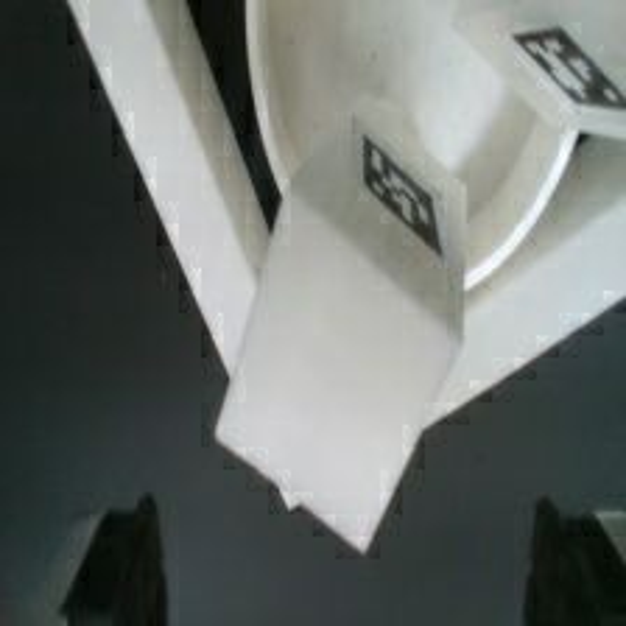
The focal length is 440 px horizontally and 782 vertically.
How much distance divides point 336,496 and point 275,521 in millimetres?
138

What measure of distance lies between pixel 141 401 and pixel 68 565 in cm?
14.1

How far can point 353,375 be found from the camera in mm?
83

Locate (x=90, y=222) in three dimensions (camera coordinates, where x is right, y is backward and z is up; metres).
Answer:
(-0.092, -0.180, 0.020)

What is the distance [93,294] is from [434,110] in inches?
5.72

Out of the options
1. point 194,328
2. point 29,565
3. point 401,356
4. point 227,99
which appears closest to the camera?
point 401,356

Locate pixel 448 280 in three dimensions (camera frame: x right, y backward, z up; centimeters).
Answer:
(2.7, -9.1, 0.3)

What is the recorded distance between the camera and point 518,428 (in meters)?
0.200

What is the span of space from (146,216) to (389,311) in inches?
5.12

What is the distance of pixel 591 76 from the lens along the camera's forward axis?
0.305 ft

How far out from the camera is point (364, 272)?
0.254 ft

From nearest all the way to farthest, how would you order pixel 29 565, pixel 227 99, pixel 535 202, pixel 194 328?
pixel 535 202 → pixel 227 99 → pixel 194 328 → pixel 29 565

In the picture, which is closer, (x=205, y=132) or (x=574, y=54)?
(x=574, y=54)

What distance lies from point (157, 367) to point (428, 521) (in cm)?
13.5

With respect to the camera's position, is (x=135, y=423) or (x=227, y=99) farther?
(x=135, y=423)

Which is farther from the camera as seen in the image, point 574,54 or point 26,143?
point 26,143

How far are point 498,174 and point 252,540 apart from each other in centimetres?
15.2

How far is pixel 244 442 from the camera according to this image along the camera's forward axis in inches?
3.51

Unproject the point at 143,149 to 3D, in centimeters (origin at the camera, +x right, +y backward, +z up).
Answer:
(-5.5, -13.9, 2.8)

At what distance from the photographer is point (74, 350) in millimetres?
198

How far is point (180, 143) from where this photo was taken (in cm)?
13.8

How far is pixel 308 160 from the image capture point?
0.085m

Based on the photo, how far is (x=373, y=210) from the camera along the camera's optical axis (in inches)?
3.49
